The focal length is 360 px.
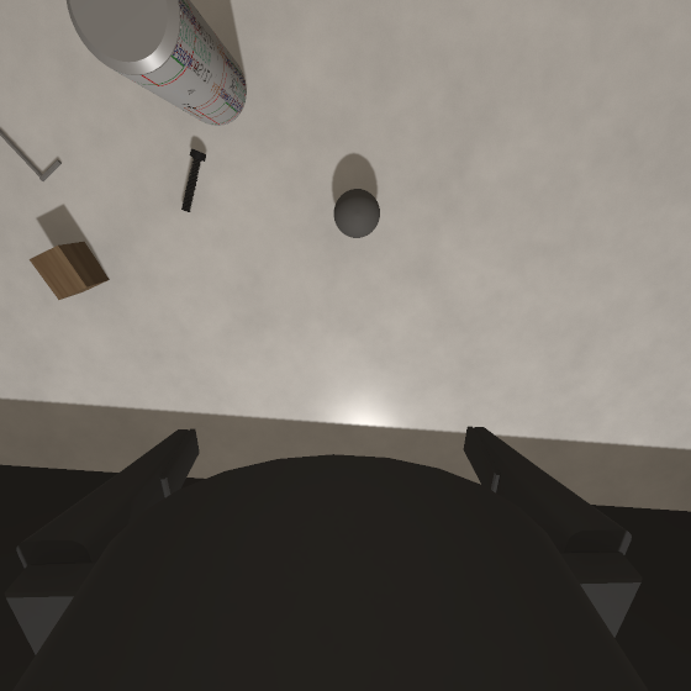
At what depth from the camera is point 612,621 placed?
0.067 m

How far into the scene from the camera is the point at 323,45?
281 millimetres

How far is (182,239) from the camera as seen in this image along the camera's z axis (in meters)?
0.334

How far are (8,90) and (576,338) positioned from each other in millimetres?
558

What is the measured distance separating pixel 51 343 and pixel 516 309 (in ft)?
1.570

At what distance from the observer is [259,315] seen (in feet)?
1.186

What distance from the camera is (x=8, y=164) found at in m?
0.311

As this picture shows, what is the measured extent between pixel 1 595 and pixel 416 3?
2.291 ft

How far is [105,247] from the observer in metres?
0.337

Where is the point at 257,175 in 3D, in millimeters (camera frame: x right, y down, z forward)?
(-78, -149, 315)

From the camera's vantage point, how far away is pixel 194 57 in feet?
0.640

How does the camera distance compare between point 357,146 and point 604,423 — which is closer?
point 357,146

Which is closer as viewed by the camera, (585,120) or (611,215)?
(585,120)

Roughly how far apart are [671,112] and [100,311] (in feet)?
1.788

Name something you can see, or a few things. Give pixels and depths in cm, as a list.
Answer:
- hex key (28,162): 30.7 cm
- block (69,269): 31.1 cm
- bolt (193,178): 30.7 cm
- ball (357,212): 28.9 cm
- can (164,53): 17.6 cm

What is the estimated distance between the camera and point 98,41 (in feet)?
0.563

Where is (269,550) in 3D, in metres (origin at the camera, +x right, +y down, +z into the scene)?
(-0.007, 0.019, 0.033)

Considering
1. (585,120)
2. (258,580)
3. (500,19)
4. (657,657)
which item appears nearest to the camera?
(258,580)
